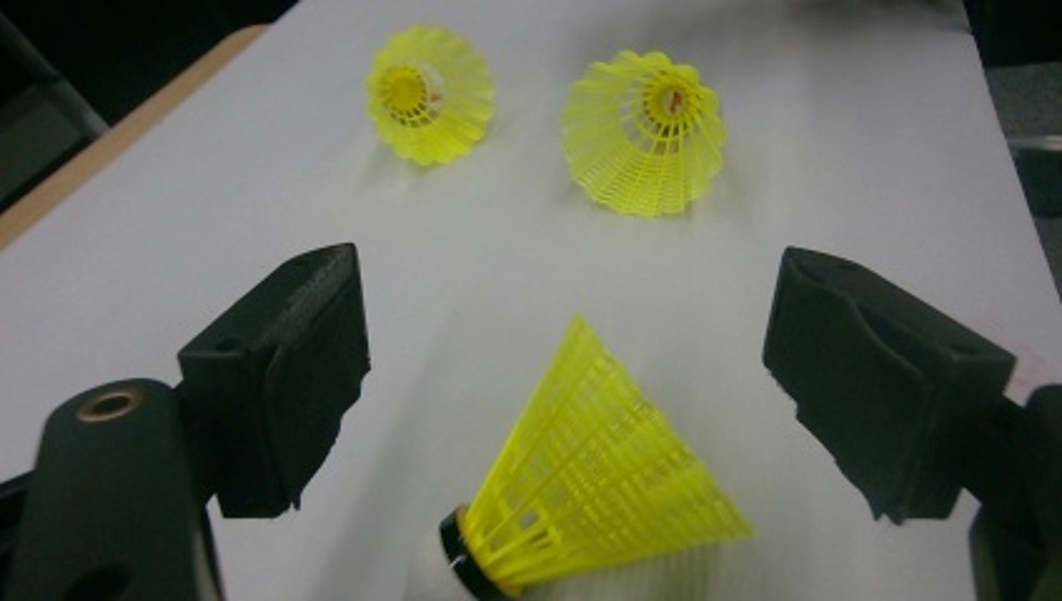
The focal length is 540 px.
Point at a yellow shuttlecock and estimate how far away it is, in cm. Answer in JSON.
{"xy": [429, 81], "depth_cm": 28.5}
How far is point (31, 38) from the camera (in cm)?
135.6
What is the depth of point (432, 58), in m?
0.274
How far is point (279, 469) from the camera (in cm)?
7.4
